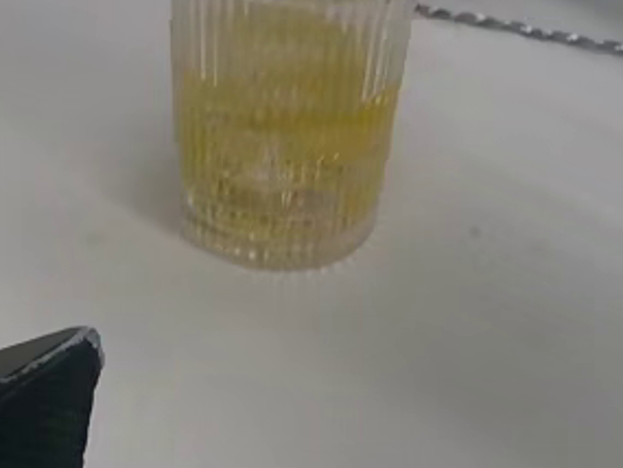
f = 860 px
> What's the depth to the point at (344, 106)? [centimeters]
About 24.5 centimeters.
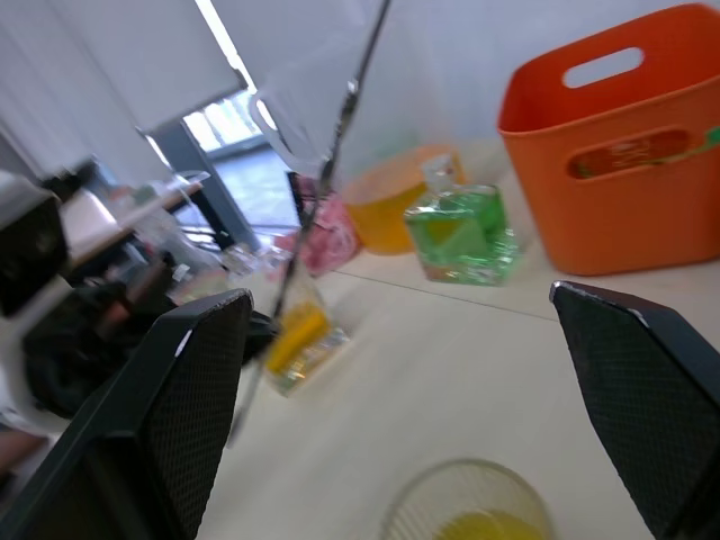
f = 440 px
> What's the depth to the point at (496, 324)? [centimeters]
About 38.6 centimeters.
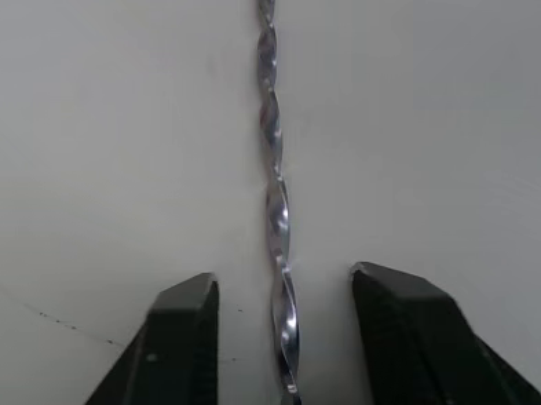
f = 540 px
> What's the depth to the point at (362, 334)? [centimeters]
About 9.7 centimeters.
